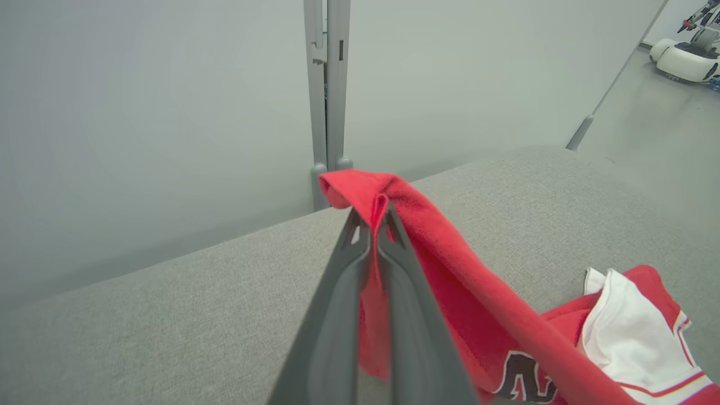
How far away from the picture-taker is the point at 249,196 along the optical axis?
60.0cm

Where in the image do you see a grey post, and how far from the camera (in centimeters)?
(337, 94), 53.6 centimeters

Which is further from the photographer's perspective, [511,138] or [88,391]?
[511,138]

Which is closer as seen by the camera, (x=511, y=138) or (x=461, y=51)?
(x=461, y=51)

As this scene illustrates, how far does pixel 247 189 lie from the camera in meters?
0.584

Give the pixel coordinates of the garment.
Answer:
(450, 264)

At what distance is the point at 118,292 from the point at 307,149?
39.7 centimetres

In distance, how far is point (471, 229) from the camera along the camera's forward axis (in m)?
0.375

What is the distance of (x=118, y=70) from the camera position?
1.175 ft

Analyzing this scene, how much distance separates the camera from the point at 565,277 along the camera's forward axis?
0.329 meters

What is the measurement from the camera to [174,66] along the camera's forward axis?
38.7cm

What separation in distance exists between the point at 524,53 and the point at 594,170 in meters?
0.337

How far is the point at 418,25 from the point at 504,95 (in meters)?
0.376

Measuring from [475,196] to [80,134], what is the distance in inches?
23.90

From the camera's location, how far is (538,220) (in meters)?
0.404

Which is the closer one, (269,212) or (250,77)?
(250,77)

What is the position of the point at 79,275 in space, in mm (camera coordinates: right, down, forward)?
(-574, 167, 528)

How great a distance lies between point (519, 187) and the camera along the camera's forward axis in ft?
1.528

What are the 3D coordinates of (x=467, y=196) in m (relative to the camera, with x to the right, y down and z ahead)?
(0.169, 0.004, 0.434)
